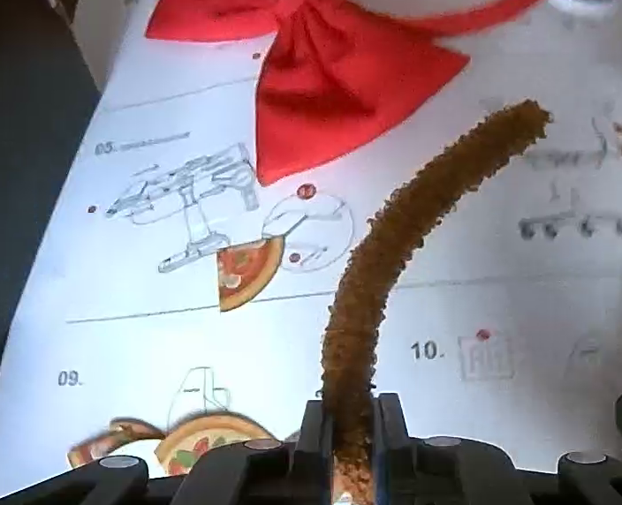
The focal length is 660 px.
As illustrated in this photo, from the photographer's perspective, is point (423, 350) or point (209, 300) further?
point (209, 300)

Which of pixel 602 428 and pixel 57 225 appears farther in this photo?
pixel 57 225

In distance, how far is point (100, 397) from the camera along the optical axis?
9.05 inches

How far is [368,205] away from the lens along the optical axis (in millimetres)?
246

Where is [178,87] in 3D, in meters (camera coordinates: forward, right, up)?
(0.298, -0.062, 0.077)

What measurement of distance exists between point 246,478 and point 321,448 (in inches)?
0.79

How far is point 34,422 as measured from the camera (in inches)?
8.96

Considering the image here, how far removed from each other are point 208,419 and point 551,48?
0.218 metres

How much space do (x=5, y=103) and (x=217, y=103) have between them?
0.096 meters

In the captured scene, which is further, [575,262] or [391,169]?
[391,169]

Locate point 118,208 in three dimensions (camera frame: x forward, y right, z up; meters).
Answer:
(0.272, -0.081, 0.018)

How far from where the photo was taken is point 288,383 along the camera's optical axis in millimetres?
219

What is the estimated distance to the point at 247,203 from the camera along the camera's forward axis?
0.842 feet

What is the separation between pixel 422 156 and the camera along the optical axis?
255 mm

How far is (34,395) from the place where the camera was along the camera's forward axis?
9.24 inches

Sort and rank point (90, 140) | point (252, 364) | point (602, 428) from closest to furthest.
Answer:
point (602, 428) → point (252, 364) → point (90, 140)

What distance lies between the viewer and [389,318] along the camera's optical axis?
8.80 inches

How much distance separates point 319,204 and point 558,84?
120mm

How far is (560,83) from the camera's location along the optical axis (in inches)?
10.58

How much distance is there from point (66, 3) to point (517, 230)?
0.279m

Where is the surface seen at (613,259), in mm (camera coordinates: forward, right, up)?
(226, 111, -2)

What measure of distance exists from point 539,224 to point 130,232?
16.1 centimetres

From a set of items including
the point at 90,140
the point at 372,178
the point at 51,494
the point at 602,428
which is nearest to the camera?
the point at 51,494
